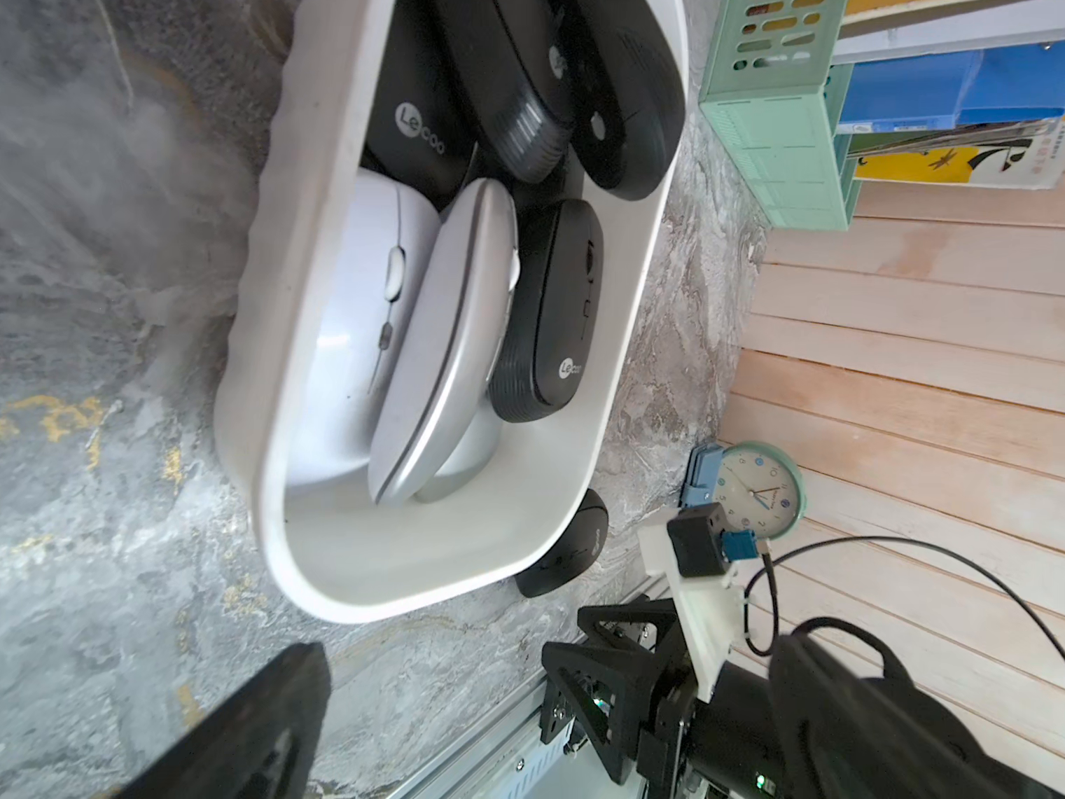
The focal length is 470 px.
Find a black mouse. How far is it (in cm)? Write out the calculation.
Pixel: (576, 549)
Edge pixels: (531, 597), (606, 508)
Size in the image = √((606 − 531)² + (597 − 508)²) = 116 px
True size ≈ 7.8 cm
Distance from the camera = focal length × true size ÷ size in the image = 470 × 7.8 ÷ 116 = 31.6 cm
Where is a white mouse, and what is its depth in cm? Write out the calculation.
Pixel: (394, 219)
Edge pixels: (329, 478), (402, 184)
Size in the image = √((402 − 329)² + (478 − 184)²) = 303 px
True size ≈ 9.0 cm
Distance from the camera = focal length × true size ÷ size in the image = 470 × 9.0 ÷ 303 = 14.0 cm
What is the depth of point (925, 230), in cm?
57.7
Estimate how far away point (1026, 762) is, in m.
0.541
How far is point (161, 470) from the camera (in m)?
0.148
